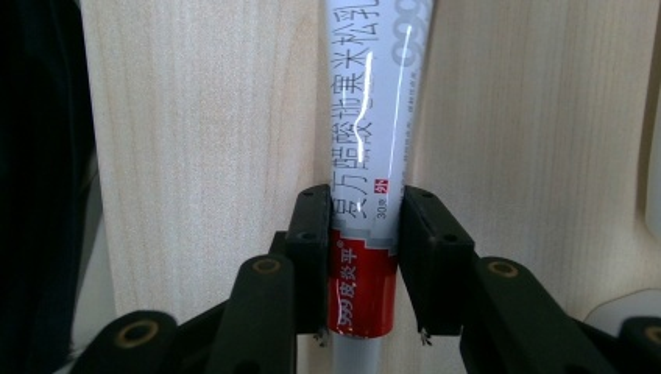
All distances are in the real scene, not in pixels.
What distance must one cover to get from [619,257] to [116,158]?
17.0 cm

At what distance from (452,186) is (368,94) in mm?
49

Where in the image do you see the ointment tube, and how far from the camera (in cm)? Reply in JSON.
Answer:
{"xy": [367, 156], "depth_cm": 8.1}

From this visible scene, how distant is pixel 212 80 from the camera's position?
105 mm

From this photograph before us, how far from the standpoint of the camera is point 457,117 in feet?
0.35

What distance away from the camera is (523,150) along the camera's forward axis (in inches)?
4.25

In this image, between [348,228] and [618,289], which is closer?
[348,228]

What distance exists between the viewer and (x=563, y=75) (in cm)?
10.5

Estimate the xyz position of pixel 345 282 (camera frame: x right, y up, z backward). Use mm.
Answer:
(4, -24, -85)

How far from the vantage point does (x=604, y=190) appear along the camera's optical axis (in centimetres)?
11.0

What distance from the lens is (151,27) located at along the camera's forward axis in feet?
0.34

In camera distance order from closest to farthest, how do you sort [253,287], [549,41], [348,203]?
[253,287], [348,203], [549,41]

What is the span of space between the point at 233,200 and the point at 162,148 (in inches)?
1.08

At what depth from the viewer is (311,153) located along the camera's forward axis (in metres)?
0.11

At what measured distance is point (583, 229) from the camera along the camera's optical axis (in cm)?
11.2

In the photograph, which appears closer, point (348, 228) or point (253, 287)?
point (253, 287)

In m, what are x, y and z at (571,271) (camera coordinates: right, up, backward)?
(0.082, -0.029, -0.114)

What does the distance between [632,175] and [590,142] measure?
0.02 m
